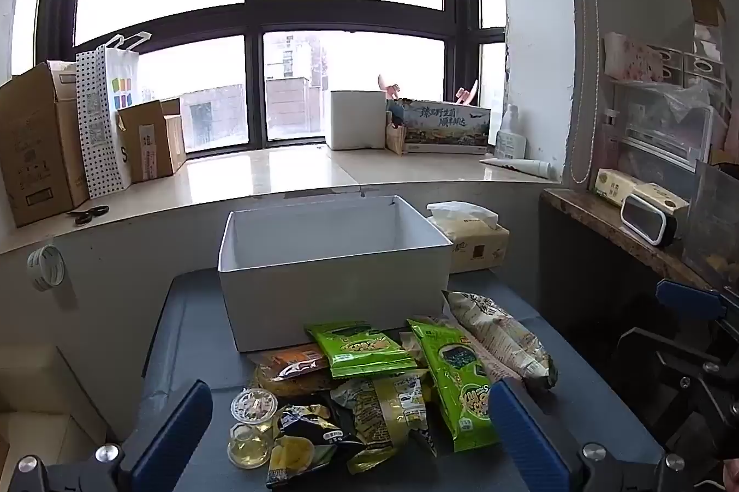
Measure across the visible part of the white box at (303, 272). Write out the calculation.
Real size ≈ 27.9 cm
Opposite edges: (221, 284), (450, 251)
Size in pixels = √((450 − 221)² + (284 − 251)²) = 231 px
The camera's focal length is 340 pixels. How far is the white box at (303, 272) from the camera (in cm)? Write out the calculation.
Depth = focal length × real size ÷ size in pixels = 340 × 27.9 ÷ 231 = 41.1 cm
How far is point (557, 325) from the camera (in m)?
1.027
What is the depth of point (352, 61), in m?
0.963
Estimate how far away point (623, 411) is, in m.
0.299
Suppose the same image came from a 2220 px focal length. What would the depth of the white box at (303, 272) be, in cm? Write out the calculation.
Depth = focal length × real size ÷ size in pixels = 2220 × 27.9 ÷ 231 = 268.1 cm
